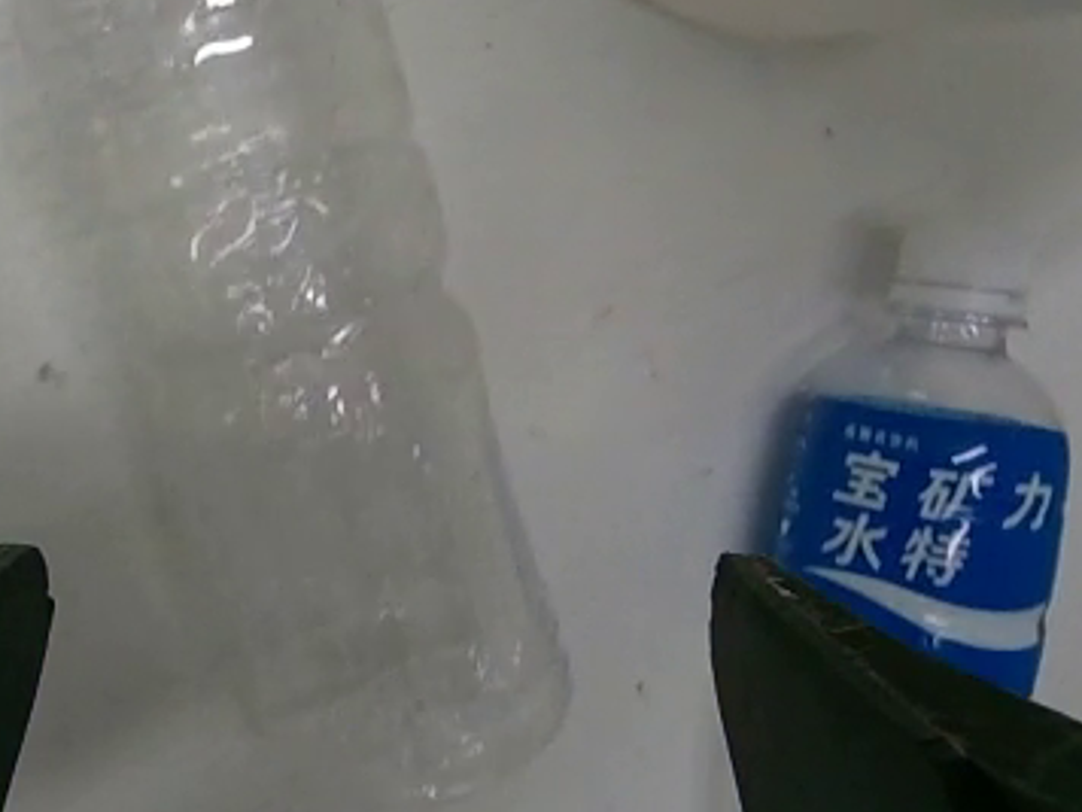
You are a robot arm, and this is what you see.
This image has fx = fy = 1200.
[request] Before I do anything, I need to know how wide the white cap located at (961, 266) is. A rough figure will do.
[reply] around 3 centimetres
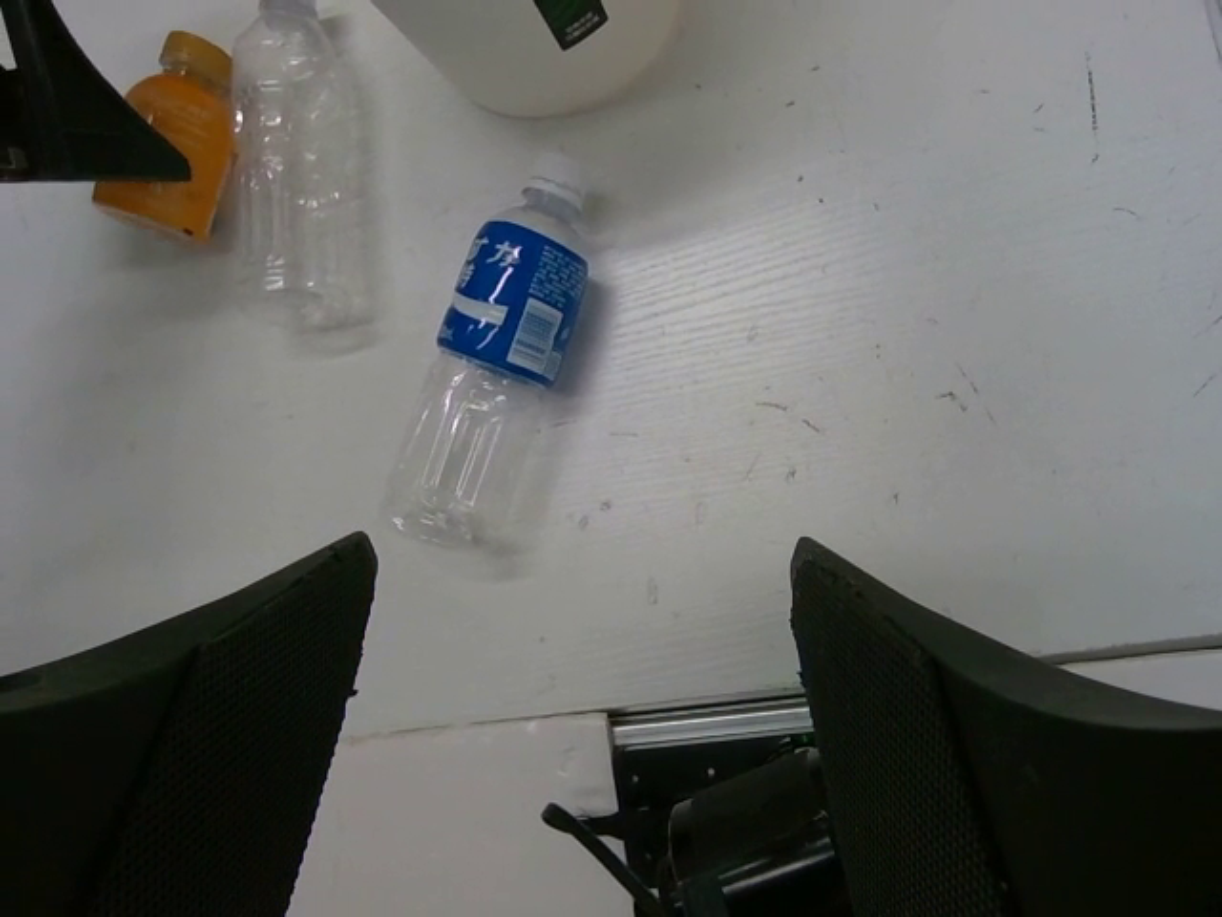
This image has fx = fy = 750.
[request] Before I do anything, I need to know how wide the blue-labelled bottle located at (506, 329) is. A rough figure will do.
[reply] around 6 centimetres
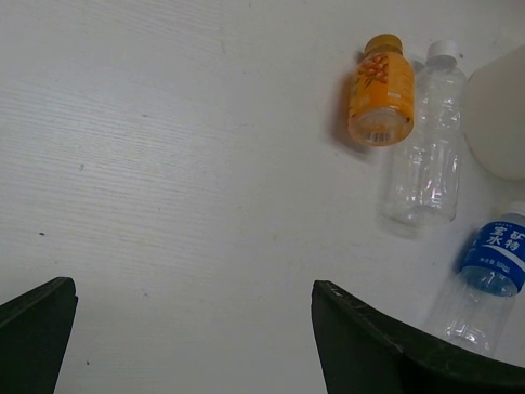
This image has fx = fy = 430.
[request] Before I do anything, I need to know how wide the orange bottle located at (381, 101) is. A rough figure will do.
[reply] around 6 centimetres
